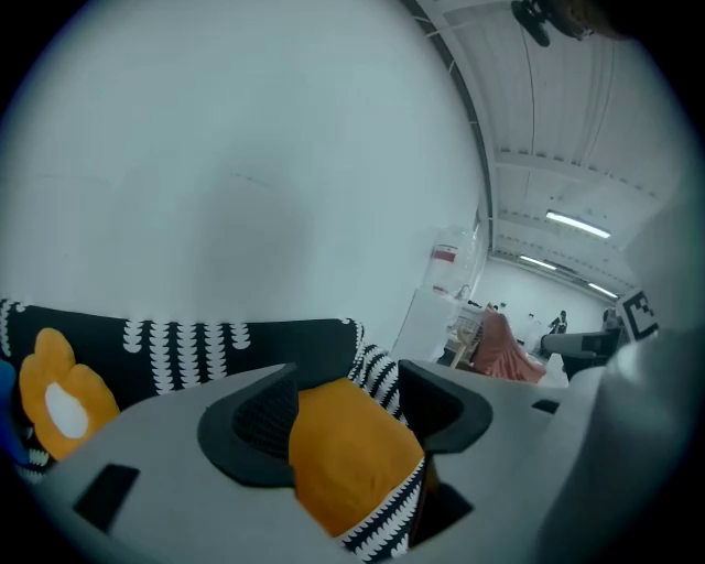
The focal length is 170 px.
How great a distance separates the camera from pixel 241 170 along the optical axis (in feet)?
0.982

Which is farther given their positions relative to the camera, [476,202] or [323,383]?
[476,202]

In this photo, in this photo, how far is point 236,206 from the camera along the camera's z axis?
32.2cm

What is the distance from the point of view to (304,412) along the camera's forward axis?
374 mm

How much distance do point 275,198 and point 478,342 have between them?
6.208 ft

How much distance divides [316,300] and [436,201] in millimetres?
1010

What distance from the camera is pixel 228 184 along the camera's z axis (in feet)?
0.960

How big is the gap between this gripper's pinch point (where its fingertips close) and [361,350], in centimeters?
62.0

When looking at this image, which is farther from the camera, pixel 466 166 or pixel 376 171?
pixel 466 166

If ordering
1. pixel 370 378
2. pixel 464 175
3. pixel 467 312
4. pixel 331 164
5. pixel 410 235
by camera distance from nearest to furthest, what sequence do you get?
pixel 331 164
pixel 370 378
pixel 410 235
pixel 464 175
pixel 467 312

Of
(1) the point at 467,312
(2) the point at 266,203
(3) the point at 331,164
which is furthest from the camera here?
(1) the point at 467,312

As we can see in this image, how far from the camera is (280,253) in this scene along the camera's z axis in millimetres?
432

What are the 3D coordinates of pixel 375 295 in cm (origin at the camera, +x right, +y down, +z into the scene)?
(13.2, 6.0, 79.3)

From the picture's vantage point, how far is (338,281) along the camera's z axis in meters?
0.608

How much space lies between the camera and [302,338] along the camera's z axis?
0.498m

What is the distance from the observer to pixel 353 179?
0.506 meters

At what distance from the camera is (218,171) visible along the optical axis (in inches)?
10.54

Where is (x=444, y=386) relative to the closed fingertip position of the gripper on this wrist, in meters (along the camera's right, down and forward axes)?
(0.032, -0.011, -0.053)

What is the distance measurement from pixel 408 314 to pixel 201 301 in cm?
113.2

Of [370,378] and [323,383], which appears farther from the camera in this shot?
[370,378]

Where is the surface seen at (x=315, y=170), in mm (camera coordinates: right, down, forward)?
(-91, -322, 415)

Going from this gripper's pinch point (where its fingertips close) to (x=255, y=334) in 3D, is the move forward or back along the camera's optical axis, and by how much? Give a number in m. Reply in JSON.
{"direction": "forward", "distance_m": 0.292}

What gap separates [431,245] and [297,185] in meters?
0.983

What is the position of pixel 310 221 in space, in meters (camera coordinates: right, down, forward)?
(-0.109, -0.179, 0.460)

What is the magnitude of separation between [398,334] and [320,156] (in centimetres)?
112.8

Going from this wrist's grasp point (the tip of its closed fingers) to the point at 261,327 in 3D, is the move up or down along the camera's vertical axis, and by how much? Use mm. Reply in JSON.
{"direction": "down", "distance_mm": 70}

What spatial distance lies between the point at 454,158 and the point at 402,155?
0.840 meters
